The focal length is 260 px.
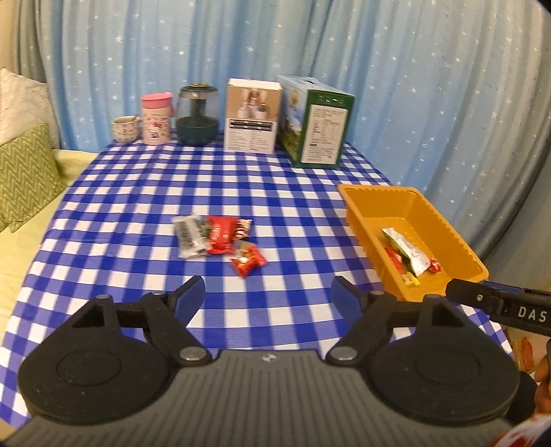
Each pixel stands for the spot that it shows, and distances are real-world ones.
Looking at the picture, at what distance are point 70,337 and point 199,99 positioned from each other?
687mm

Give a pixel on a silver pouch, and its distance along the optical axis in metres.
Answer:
[409, 249], 0.413 metres

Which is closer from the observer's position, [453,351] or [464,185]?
[453,351]

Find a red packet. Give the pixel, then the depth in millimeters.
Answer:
(220, 233), 384 millimeters

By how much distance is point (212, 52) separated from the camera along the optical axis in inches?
30.25

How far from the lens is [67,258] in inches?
12.55

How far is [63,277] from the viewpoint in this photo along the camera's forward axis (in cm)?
29.1

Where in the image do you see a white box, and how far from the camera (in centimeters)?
(252,116), 62.5 centimeters

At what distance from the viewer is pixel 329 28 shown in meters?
0.686

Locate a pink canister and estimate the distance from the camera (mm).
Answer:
(156, 119), 631 mm

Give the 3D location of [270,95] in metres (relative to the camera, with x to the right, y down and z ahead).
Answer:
(0.004, -0.307, 0.596)

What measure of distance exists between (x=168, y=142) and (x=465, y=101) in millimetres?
1136

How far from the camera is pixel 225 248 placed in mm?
384

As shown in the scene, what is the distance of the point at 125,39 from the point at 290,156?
0.842 meters

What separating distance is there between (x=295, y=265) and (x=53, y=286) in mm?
383

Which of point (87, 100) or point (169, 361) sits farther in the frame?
point (87, 100)

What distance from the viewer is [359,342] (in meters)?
0.064

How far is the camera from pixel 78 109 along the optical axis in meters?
0.928

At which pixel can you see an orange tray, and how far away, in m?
(458, 240), 0.388 m

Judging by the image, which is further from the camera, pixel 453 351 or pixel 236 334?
pixel 236 334

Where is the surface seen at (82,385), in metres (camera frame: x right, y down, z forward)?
(-0.044, 0.040, 0.038)

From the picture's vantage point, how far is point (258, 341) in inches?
11.19

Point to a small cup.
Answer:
[126, 129]
